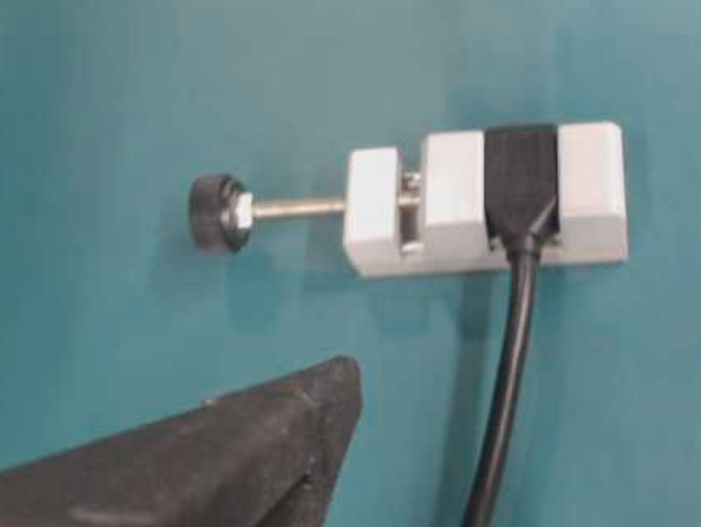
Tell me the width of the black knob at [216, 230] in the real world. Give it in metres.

0.011 m

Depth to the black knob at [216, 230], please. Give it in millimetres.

252 mm

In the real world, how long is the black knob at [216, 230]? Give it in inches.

0.7 in

